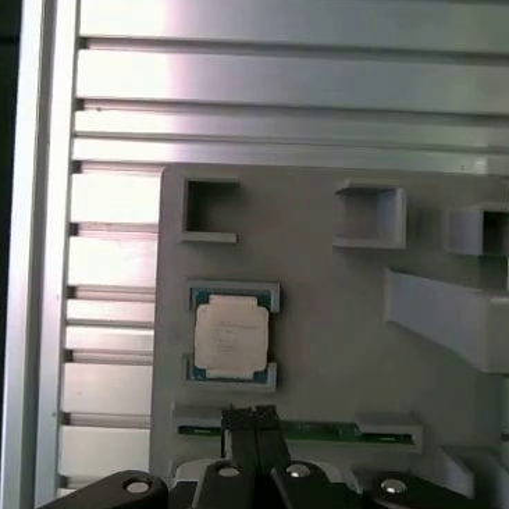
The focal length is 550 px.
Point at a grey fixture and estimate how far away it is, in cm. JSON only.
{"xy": [333, 309], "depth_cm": 34.1}
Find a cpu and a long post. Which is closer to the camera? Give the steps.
Cpu: pixel (231, 337), depth ≈ 32.8 cm
Long post: pixel (467, 319), depth ≈ 21.4 cm
Comparison: 21.4 < 32.8
Answer: long post
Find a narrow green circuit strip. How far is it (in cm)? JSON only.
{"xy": [326, 431], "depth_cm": 32.7}
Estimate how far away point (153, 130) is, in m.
0.353
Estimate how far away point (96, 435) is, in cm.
34.6
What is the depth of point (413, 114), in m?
0.352
